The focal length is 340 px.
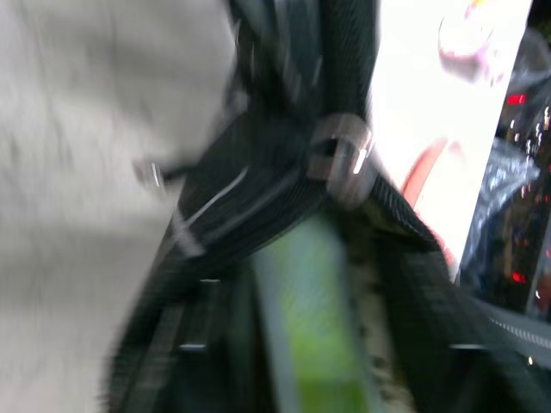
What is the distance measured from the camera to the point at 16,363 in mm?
138

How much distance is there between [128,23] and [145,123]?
0.04 metres

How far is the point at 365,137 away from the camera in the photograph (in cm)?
6.4

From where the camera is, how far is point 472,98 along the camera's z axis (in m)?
0.43

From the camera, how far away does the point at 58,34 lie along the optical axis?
0.13 metres

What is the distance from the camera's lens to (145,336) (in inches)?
2.42

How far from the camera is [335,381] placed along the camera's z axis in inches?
3.00

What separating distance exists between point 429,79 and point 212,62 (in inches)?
10.37

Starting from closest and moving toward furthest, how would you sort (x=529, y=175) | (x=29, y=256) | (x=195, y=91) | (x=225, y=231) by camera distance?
(x=225, y=231) → (x=29, y=256) → (x=195, y=91) → (x=529, y=175)

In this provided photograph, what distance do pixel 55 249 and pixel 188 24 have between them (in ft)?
0.40

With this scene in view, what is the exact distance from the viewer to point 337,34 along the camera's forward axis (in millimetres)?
60

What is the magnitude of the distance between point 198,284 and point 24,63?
4.76 inches

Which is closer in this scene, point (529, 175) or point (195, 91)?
point (195, 91)

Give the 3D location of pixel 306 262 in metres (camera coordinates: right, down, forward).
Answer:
(0.008, 0.012, 0.079)

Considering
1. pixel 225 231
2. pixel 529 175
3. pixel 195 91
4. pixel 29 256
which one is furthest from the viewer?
pixel 529 175

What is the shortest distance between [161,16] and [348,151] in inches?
5.45

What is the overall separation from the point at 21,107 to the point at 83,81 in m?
0.03

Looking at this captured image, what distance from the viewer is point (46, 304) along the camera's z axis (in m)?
0.14

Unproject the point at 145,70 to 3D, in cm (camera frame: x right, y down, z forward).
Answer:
(-5.9, -6.5, 15.5)

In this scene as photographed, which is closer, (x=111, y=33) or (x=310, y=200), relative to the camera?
(x=310, y=200)

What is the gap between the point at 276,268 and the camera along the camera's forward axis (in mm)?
77

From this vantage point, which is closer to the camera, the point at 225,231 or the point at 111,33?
the point at 225,231

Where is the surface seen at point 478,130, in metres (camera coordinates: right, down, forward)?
(0.286, -0.111, 0.465)
